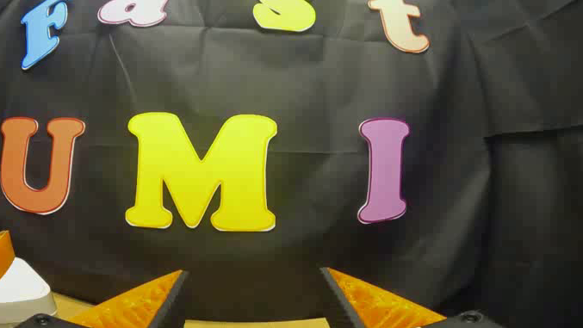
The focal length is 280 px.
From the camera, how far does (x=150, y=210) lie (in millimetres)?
567

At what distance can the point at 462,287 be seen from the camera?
73.9cm

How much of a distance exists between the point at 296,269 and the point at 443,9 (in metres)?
1.275

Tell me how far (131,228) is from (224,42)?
61.2cm

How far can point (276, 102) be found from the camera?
26.63 inches

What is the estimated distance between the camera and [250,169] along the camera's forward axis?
0.624 m

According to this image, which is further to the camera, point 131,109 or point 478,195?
point 478,195

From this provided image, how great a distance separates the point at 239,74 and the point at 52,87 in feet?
1.776

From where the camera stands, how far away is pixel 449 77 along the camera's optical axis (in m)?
0.809

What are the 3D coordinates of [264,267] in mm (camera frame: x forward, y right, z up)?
(637, -59, -291)

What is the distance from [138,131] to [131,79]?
0.167 metres

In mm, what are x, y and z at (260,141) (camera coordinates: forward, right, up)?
(639, -72, 59)

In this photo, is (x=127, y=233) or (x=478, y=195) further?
(x=478, y=195)

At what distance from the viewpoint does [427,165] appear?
2.433 ft

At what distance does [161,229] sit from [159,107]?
337mm

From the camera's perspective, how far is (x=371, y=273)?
2.332 ft

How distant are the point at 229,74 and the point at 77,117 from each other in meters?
0.424

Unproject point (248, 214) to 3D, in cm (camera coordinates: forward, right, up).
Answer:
(61.8, -9.7, -13.4)

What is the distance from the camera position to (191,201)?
0.591 metres

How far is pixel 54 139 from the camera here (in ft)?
1.661
